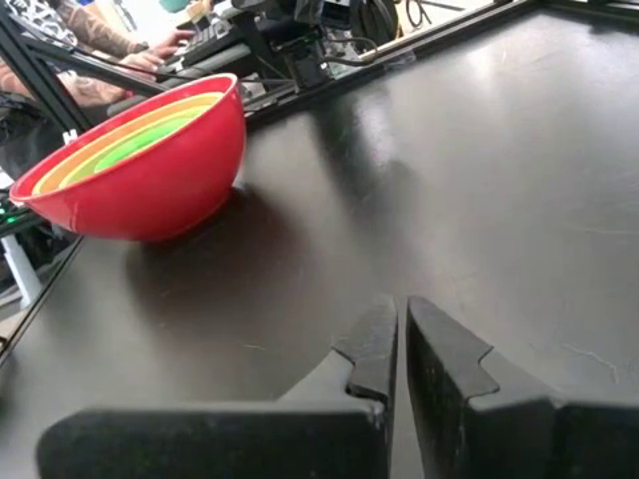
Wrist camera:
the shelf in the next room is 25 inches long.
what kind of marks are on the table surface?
it has a few light scratches and scuffs on it.
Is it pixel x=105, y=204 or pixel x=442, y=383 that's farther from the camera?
Pixel x=105, y=204 is more distant.
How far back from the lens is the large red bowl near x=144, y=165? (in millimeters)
About 385 millimeters from the camera.
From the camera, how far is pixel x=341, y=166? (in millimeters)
The camera is 437 millimeters from pixel x=341, y=166.
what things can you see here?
there's a stack of colorful bowls, a dark tabletop, a black gripper, some cables and a person's hands at a keyboard.
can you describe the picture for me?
it's a tilted view past a robot gripper onto a dark table with nested bowls near the edge, with someone's arms and some equipment in the background.
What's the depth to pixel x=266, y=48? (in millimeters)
The camera is 629 millimeters from pixel x=266, y=48.
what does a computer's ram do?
holds data temporarily while programs run
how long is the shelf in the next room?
the shelf is 25 inches long.
